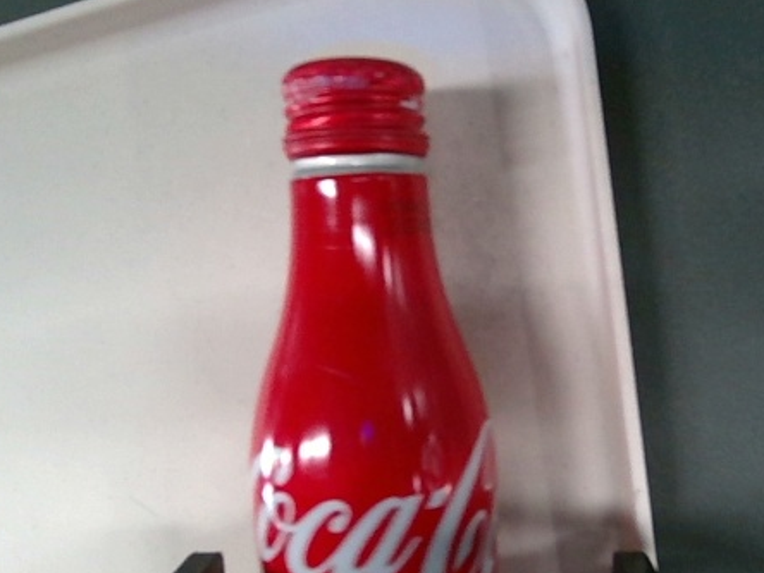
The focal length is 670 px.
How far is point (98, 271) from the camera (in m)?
0.196
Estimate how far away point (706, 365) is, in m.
0.161
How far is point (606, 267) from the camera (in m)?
0.162
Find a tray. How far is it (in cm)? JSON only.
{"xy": [67, 269], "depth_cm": 19.9}
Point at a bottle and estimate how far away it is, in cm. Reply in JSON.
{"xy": [377, 439], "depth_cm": 12.7}
